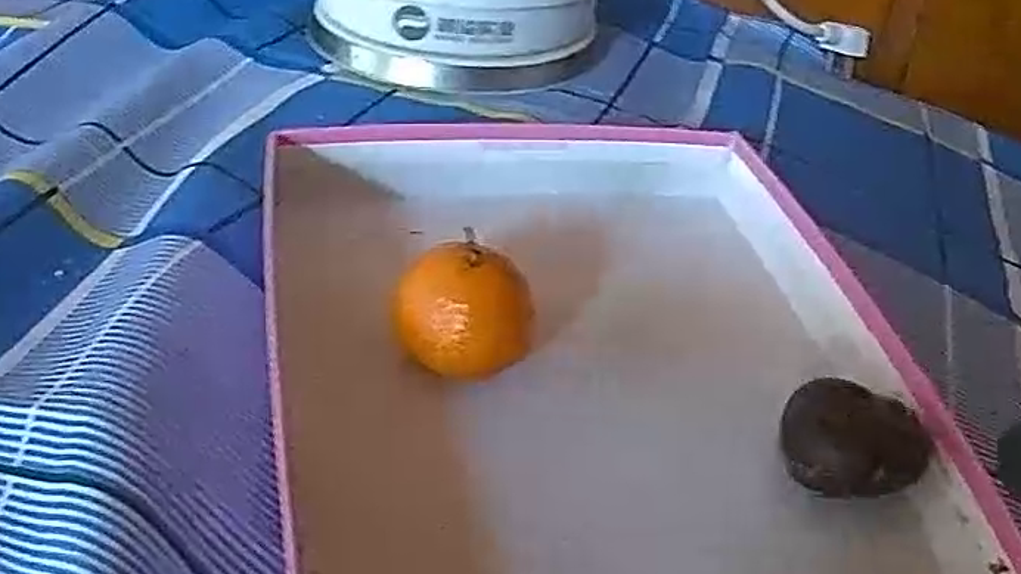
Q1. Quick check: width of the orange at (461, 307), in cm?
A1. 3.9 centimetres wide.

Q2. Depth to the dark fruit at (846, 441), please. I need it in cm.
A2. Roughly 22.2 centimetres from the viewpoint.

